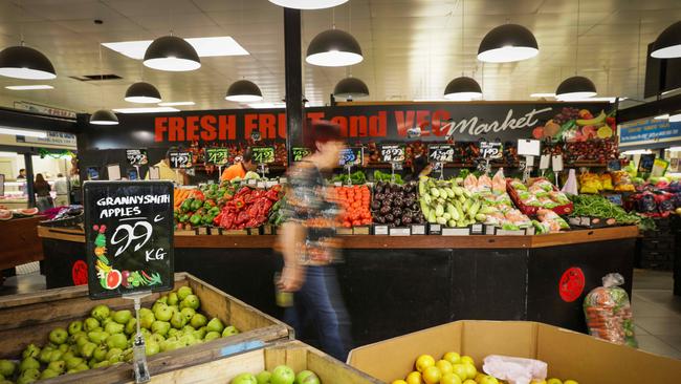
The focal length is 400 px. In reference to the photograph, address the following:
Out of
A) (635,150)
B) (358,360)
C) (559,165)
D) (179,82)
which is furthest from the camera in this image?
(635,150)

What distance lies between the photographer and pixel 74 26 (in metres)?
6.60

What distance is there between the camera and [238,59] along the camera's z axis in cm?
860

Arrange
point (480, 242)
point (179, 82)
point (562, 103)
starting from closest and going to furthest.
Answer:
point (480, 242) → point (562, 103) → point (179, 82)

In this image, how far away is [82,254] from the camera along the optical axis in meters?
4.20

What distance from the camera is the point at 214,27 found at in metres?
6.71

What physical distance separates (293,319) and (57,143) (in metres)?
16.7

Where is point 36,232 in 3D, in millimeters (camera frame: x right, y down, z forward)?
(-4805, 637, 6367)

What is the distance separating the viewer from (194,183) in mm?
8516

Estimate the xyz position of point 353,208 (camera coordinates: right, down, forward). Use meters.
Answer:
(0.12, 0.15, 3.70)

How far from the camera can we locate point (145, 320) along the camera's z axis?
6.70ft

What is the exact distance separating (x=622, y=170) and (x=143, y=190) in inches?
363

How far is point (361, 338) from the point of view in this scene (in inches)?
139

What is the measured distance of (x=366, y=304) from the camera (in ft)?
11.5

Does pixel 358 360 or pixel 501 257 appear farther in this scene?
pixel 501 257

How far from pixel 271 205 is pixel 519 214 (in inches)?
91.9

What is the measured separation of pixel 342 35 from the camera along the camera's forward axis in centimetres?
428

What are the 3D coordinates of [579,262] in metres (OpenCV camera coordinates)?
(2.15, 0.64, 3.62)

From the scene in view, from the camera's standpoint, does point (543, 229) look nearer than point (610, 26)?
Yes

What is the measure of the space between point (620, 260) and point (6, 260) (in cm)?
779

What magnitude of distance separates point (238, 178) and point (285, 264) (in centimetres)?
248

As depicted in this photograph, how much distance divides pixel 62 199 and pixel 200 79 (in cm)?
900

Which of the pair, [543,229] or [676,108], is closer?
[543,229]
